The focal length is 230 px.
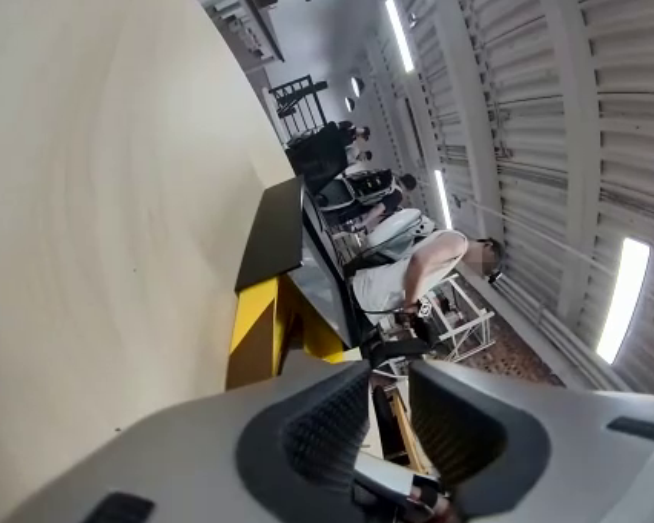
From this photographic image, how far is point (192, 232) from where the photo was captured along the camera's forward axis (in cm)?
21.5

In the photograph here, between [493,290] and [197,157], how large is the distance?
381.1 cm

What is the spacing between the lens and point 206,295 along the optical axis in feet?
0.677

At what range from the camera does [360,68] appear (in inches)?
140.59

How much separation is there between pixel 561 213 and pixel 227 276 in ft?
9.321

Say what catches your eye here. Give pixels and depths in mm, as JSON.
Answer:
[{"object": "yellow tray", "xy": [254, 328], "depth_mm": 211}]

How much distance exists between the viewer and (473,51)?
68.55 inches

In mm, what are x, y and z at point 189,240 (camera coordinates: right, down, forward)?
(-128, -18, 208)

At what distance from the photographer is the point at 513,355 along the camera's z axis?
2419mm

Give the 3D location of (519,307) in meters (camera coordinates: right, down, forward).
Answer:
(2.592, 0.688, 2.460)

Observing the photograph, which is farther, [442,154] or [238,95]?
[442,154]

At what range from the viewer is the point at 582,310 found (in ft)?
5.205

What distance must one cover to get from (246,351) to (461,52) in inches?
132.37

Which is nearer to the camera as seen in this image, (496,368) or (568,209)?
(568,209)

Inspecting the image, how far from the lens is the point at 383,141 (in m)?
4.172

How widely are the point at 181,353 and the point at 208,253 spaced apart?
0.339 ft

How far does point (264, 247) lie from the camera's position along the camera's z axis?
0.942 feet

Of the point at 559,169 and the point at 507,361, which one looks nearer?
the point at 559,169
